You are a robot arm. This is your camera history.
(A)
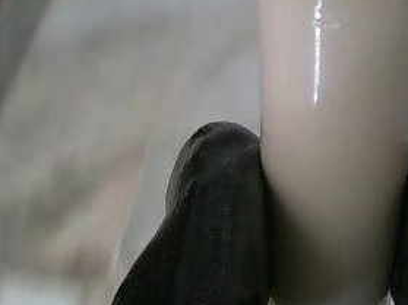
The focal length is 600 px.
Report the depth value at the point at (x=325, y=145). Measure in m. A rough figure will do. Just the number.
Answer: 0.07
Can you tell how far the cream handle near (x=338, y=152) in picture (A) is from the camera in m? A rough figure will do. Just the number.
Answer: 0.07
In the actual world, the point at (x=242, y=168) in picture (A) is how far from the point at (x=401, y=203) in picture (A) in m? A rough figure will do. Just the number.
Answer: 0.02
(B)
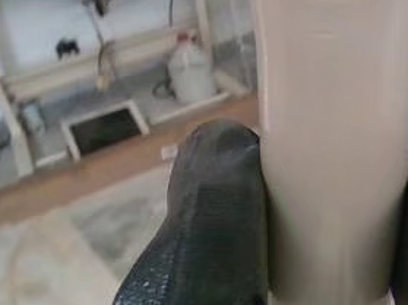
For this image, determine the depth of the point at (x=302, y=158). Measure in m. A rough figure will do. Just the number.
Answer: 0.07
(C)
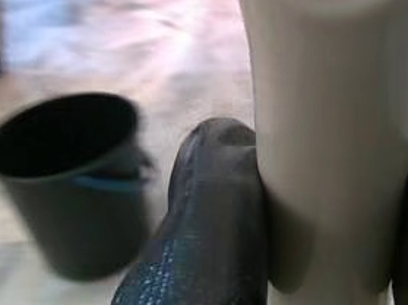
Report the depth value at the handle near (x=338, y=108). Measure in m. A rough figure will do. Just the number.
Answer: 0.07
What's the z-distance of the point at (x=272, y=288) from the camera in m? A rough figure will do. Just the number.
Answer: 0.09
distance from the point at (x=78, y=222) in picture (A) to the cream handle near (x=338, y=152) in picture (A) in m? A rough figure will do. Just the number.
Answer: 0.85
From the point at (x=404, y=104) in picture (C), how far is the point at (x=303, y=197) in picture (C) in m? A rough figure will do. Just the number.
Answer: 0.02
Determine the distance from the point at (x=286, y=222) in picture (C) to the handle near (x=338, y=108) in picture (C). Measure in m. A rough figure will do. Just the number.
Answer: 0.02
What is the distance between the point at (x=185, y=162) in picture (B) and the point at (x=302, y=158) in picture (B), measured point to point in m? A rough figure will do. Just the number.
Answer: 0.02
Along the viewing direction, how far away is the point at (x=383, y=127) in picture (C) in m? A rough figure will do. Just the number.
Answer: 0.07
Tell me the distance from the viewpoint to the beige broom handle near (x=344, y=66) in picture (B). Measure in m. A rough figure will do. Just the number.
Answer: 0.07
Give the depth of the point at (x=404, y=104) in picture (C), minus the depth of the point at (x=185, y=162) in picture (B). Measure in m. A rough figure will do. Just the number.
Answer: -0.02
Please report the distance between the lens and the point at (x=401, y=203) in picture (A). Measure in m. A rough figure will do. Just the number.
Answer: 0.08
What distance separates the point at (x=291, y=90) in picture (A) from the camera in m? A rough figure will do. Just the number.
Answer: 0.07
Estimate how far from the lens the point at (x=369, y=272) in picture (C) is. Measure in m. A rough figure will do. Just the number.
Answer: 0.09
